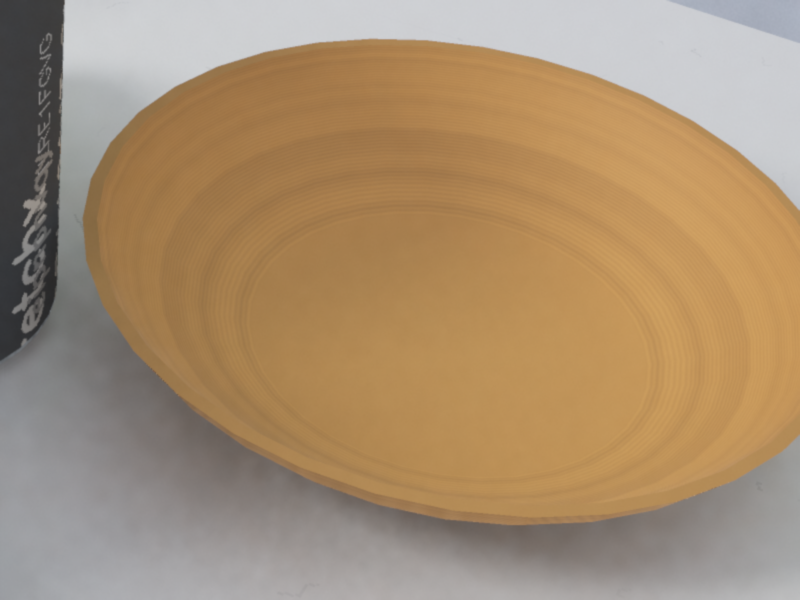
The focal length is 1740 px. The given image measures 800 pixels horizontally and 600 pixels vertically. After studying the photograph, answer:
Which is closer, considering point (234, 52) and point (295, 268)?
point (295, 268)

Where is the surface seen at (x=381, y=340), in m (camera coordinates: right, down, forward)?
(-0.004, 0.009, 0.391)

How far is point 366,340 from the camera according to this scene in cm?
39.1

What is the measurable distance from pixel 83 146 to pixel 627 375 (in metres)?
0.15

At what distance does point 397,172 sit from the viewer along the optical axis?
0.43 meters

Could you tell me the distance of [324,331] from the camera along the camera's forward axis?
39.1 centimetres

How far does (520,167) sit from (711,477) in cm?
13.1

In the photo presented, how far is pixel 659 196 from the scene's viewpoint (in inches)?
16.87

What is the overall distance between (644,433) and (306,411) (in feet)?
0.24

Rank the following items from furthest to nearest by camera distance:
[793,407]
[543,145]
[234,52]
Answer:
[234,52] → [543,145] → [793,407]

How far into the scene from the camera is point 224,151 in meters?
0.41

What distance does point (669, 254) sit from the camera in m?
0.42

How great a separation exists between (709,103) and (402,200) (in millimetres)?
117

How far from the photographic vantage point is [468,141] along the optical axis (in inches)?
17.36

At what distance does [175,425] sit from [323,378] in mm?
34

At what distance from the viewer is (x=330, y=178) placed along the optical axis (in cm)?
42.9

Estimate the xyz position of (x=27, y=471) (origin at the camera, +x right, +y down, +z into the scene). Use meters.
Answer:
(-0.075, 0.035, 0.350)

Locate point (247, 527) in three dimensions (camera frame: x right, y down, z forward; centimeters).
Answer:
(-3.0, 4.5, 34.7)

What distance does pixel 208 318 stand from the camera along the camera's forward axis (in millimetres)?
382

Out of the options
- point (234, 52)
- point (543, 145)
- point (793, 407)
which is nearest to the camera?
point (793, 407)

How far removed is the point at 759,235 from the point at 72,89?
0.18 metres

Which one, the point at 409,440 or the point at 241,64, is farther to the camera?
the point at 241,64

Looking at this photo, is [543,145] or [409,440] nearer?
[409,440]
